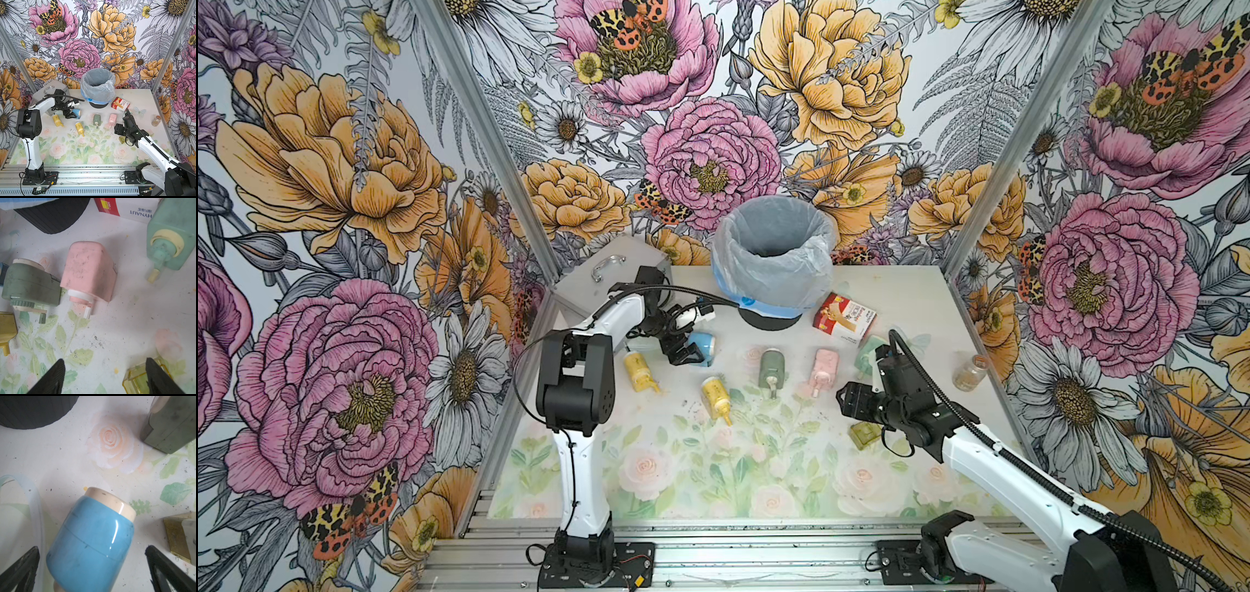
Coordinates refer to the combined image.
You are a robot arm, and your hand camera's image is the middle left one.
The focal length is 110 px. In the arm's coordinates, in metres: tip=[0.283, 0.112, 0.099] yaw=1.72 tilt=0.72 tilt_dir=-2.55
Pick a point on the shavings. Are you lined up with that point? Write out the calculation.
Shavings: at (98, 341)
Where the gripper would land if lowered vertically: (125, 343)
Error right in the picture ≈ -0.048 m
Error up in the picture ≈ 0.001 m
Picture right, in the arm's axes = (cos(yaw), sin(yaw)) = (cos(1.72), sin(1.72)) = (-0.149, 0.989)
Picture up, in the arm's axes = (-sin(yaw), cos(yaw)) = (-0.989, -0.149)
Move = error right × picture right + error up × picture up = -0.048 × (-0.149, 0.989) + 0.001 × (-0.989, -0.149) = (0.006, -0.048) m
Target = tip + move = (0.283, 0.112) + (0.006, -0.048) = (0.289, 0.064) m
Distance to move = √(0.006² + (-0.048)²) = 0.048 m
Lined up (within 0.02 m)? 0.048 ≥ 0.02, so no
